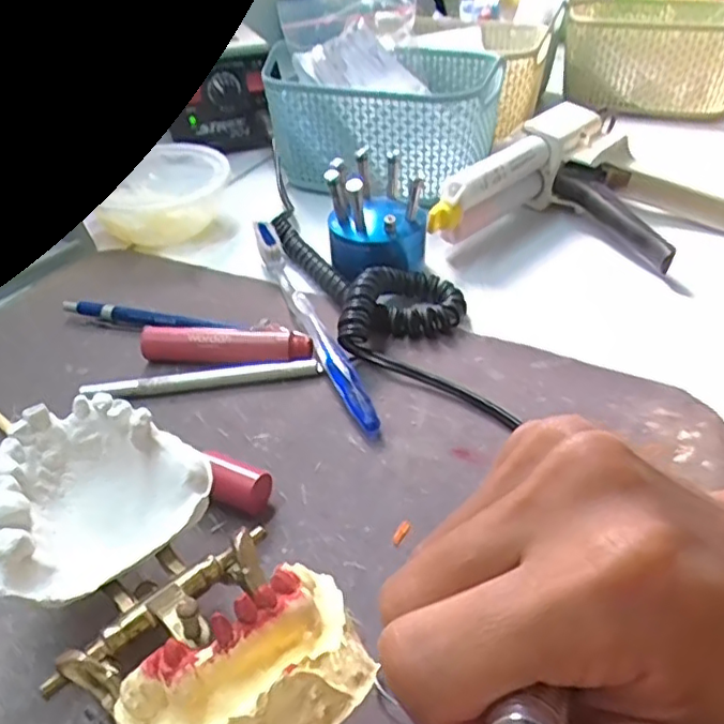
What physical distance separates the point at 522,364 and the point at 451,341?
4.0 cm

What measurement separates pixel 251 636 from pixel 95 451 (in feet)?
0.381

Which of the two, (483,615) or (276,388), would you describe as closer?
(483,615)

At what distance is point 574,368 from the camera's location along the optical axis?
0.329m

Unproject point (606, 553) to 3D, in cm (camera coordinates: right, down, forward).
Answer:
(4.3, 3.4, 11.8)

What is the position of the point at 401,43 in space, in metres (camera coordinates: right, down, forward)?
(0.030, -0.248, 0.514)

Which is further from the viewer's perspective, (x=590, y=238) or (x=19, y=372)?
(x=590, y=238)

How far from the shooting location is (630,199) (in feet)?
1.536

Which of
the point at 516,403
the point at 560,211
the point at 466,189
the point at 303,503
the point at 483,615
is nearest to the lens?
the point at 483,615

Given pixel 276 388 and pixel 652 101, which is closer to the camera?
pixel 276 388

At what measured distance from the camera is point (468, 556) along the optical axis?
0.142 meters

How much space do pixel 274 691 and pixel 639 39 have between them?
2.037 ft

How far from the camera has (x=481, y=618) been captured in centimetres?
12.2

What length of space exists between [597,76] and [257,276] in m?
0.402

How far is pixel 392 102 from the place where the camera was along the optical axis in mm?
434

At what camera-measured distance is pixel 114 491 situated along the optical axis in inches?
9.11

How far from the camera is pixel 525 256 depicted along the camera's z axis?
1.507 feet

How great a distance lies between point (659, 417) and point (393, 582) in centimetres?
20.1

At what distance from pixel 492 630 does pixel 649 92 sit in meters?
0.609

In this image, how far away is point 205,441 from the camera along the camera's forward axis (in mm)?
303

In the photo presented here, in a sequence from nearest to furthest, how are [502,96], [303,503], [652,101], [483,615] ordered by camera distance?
[483,615]
[303,503]
[502,96]
[652,101]

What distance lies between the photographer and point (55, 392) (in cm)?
32.8

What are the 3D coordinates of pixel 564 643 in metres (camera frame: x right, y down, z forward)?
(0.036, 0.049, 0.117)
